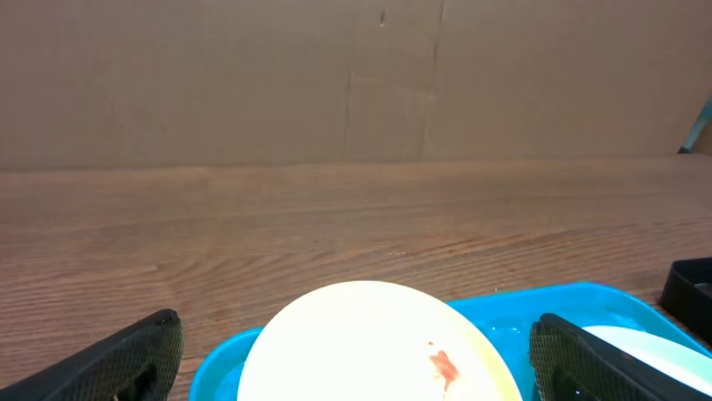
* **lens-to-tray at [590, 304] distance:** 14.2 in.
* **the tray left/right of gripper:** Right.
